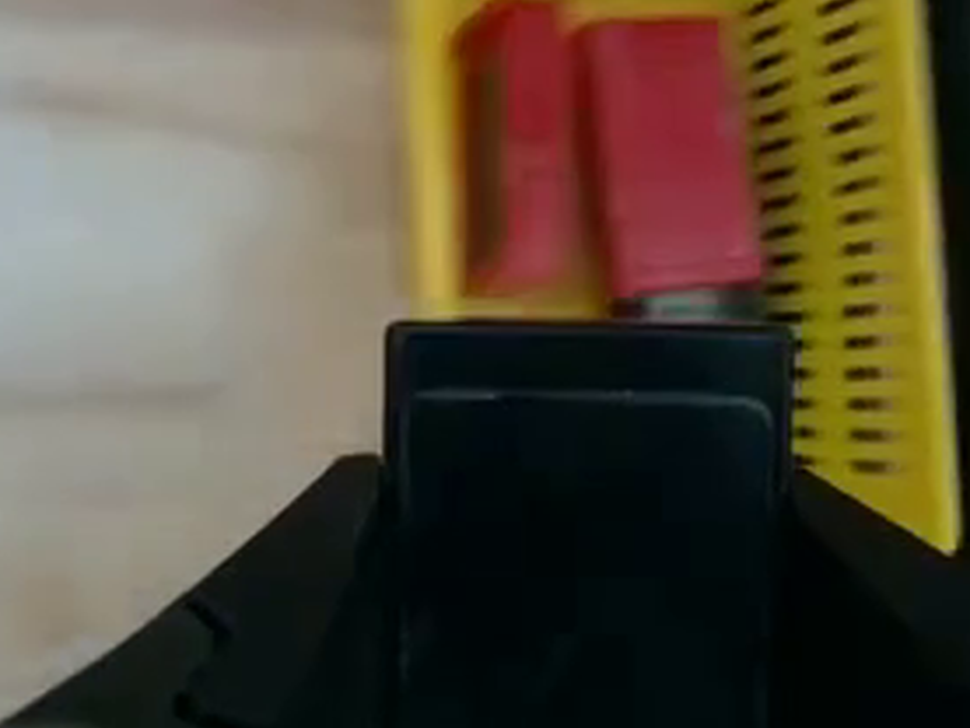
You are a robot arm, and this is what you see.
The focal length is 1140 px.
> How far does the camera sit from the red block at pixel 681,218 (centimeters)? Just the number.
24.8
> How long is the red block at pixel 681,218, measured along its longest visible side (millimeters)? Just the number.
60
